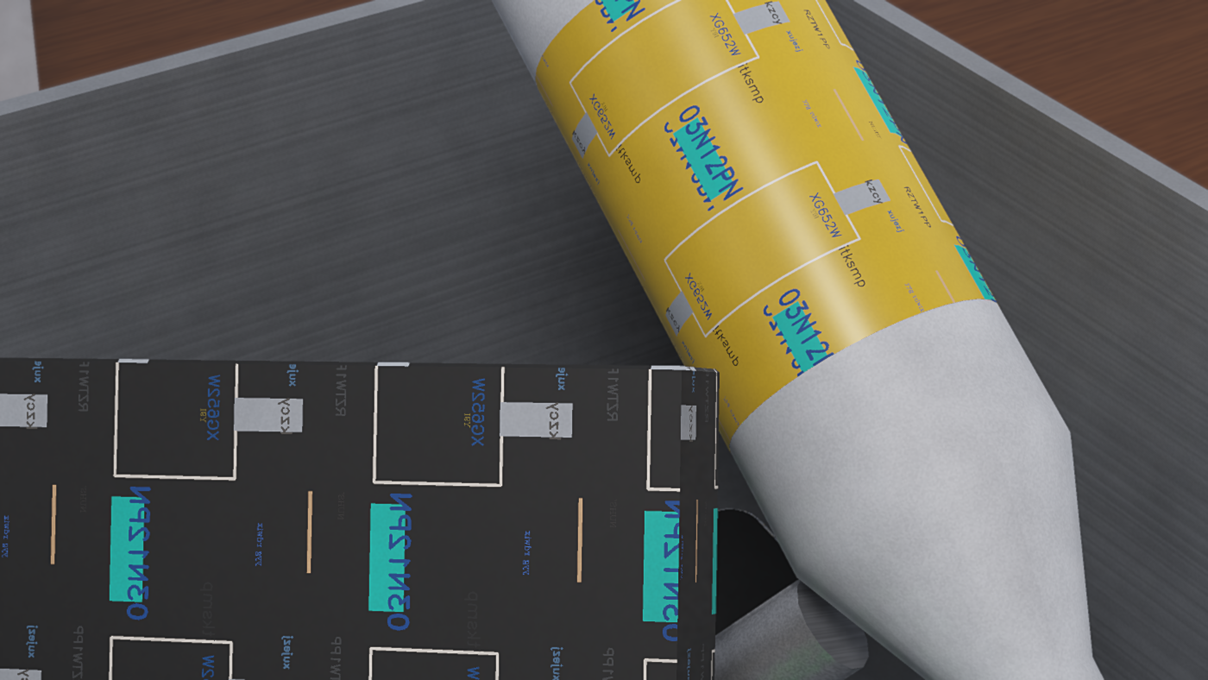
The real-world distance between the surface at (506,265) and the surface at (1112,346) is approximately 20.8 cm.
The real-world distance between the surface at (231,674) and the surface at (146,318) is approximately 20.6 cm.
The real-world distance between the surface at (943,24) and the surface at (582,318) is approximately 175.5 cm.
Of the pair the surface at (231,674) and the surface at (582,318), the one farther out is the surface at (582,318).
From where the picture was taken, the surface at (537,261) is about 94.0 cm away.
The estimated depth of the surface at (506,265) from the camera is 93.3 cm.
